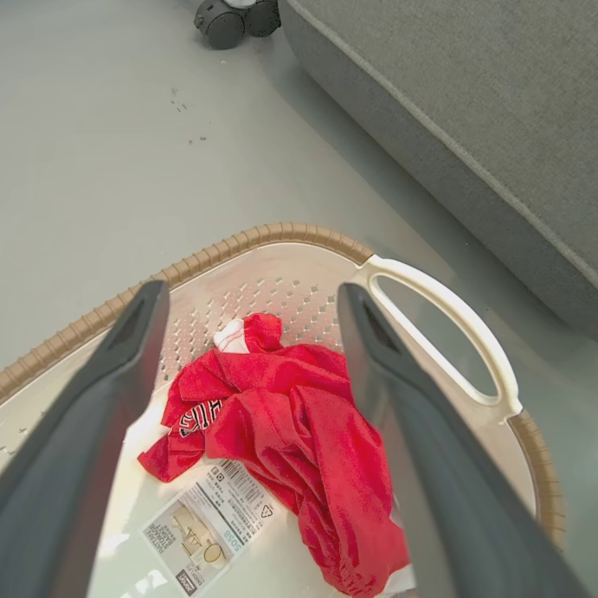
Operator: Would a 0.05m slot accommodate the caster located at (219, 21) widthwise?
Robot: No.
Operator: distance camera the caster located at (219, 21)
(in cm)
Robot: 50.9cm.
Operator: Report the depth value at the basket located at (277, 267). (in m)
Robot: 0.274m.
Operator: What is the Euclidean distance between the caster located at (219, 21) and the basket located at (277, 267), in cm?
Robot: 38.6cm.
